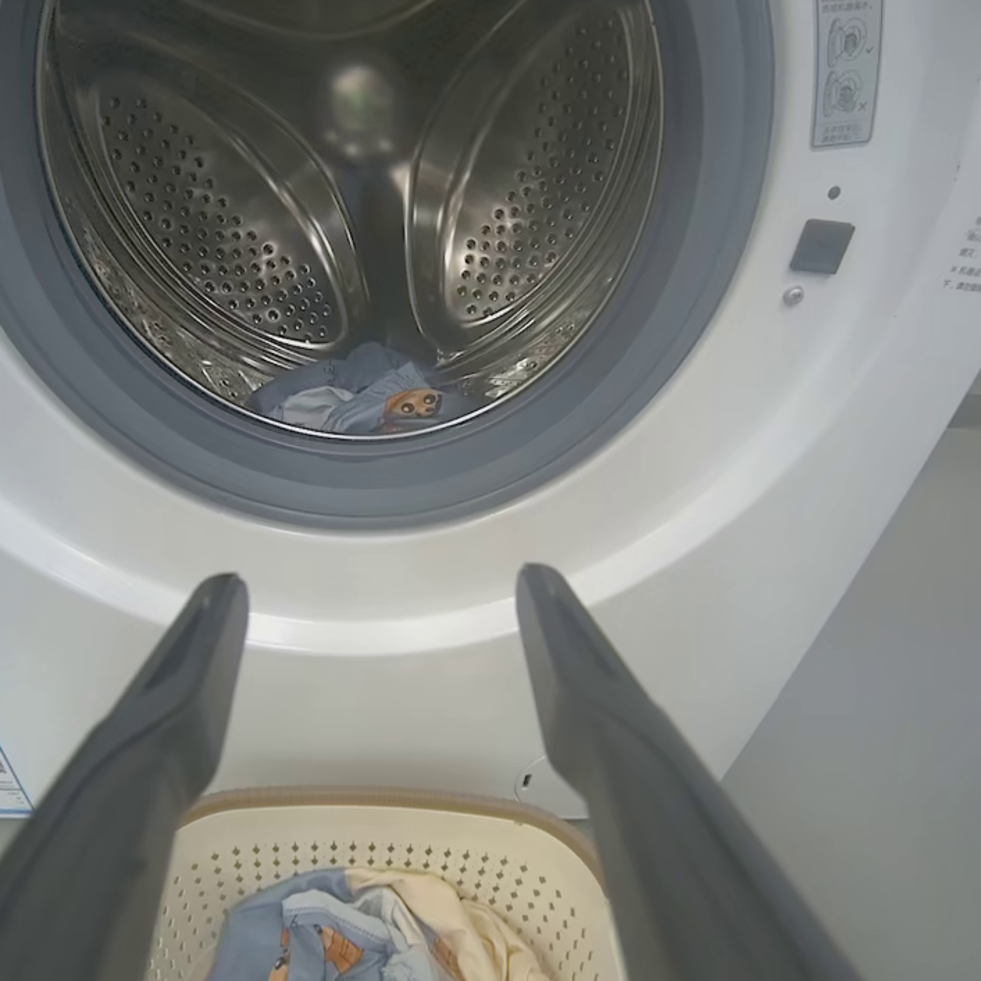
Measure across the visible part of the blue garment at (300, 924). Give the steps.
True span ≈ 12.1 cm
Opposite edges: (225, 924), (420, 924)
Apparent span = 420 - 225 = 195 px
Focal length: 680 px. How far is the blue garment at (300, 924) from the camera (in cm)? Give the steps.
Distance = focal length · true span / apparent span = 680 · 12.1 / 195 = 42.2 cm
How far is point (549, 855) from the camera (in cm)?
39.5
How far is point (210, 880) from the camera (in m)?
0.411
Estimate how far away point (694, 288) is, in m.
0.293
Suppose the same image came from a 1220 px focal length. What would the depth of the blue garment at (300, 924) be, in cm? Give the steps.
Distance = focal length · true span / apparent span = 1220 · 12.1 / 195 = 75.7 cm
